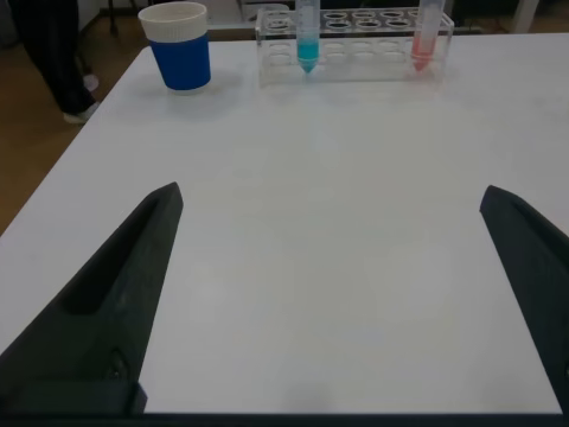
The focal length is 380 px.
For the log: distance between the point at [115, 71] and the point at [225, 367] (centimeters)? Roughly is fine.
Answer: About 251 cm.
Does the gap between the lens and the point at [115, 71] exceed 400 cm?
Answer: No.
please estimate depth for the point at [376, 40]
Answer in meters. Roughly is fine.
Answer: About 0.53 m.
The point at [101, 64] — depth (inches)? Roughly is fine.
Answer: About 95 in.
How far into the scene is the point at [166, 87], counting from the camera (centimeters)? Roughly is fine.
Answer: About 51 cm.
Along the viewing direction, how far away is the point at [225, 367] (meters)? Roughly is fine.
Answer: About 0.23 m.
